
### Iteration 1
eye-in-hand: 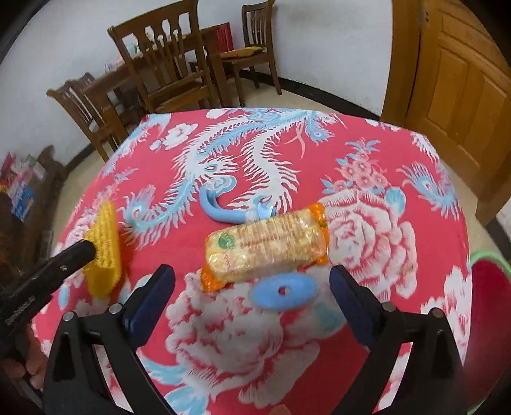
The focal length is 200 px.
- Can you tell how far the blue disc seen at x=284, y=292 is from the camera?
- The blue disc seen at x=284, y=292 appears at a camera distance of 13.7 cm.

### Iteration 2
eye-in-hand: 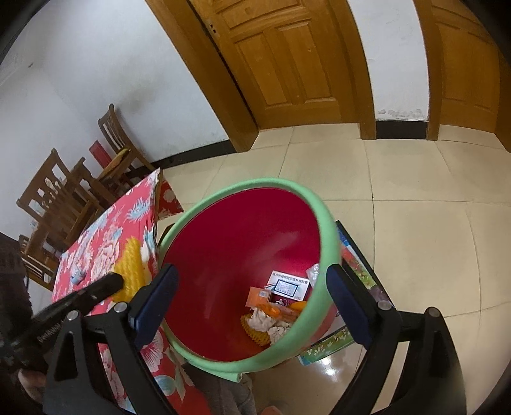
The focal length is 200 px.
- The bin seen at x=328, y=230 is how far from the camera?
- The range from the camera to the bin seen at x=328, y=230 is 15.9 cm.
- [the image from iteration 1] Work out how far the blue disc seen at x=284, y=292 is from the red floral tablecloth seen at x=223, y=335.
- The straight-line distance between the blue disc seen at x=284, y=292 and the red floral tablecloth seen at x=223, y=335 is 5.7 cm.
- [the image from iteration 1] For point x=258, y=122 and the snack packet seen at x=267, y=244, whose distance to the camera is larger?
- Of point x=258, y=122 and the snack packet seen at x=267, y=244, the more distant from the viewpoint is point x=258, y=122.

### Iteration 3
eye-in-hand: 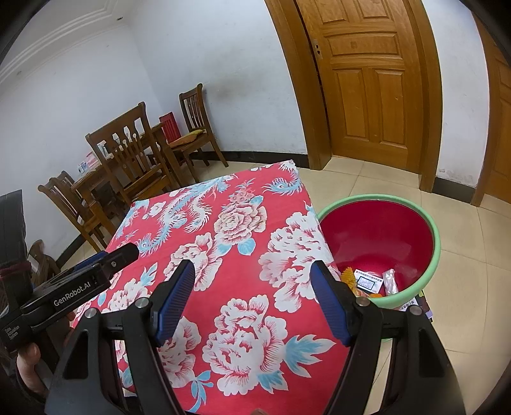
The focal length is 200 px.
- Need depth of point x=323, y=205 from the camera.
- The distance from the camera to point x=323, y=205 comes out to 118.1 cm.
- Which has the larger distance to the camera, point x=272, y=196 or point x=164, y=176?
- From the camera's viewpoint, the farther of point x=272, y=196 and point x=164, y=176 is point x=164, y=176.
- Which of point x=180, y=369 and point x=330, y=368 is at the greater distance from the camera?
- Seen from the camera, of point x=180, y=369 and point x=330, y=368 the further one is point x=180, y=369.
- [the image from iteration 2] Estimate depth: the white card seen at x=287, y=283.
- The camera is separated from the white card seen at x=287, y=283 by 39.1 cm.
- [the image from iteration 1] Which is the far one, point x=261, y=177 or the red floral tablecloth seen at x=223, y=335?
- Between point x=261, y=177 and the red floral tablecloth seen at x=223, y=335, the more distant from the lens is point x=261, y=177.
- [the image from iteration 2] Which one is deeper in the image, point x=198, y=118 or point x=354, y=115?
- Of point x=354, y=115 and point x=198, y=118, the more remote from the camera is point x=198, y=118.
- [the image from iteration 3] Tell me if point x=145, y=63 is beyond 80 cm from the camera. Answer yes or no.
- yes
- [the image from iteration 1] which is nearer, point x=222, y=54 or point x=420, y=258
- Of point x=420, y=258 and point x=222, y=54, the one nearer the lens is point x=420, y=258.
